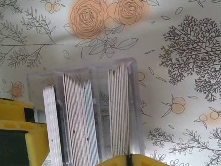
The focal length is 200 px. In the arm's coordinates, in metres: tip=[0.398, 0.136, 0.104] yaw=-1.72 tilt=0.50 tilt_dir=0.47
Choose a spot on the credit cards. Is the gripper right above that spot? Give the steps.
Credit cards: pixel (76, 120)
Where the gripper would land: (157, 125)
Gap right in the image ≈ -0.046 m
Gap up in the image ≈ 0.014 m
Image right, in the arm's axes = (cos(yaw), sin(yaw)) = (cos(-1.72), sin(-1.72)) = (-0.149, -0.989)
Image up, in the arm's axes = (-sin(yaw), cos(yaw)) = (0.989, -0.149)
Move = gap right * image right + gap up * image up = -0.046 * (-0.149, -0.989) + 0.014 * (0.989, -0.149) = (0.021, 0.043) m
Goal = tip + move = (0.398, 0.136) + (0.021, 0.043) = (0.419, 0.179) m
Distance to move = sqrt(0.021^2 + 0.043^2) = 0.048 m
Lined up (within 0.02 m)? 0.048 >= 0.02, so no
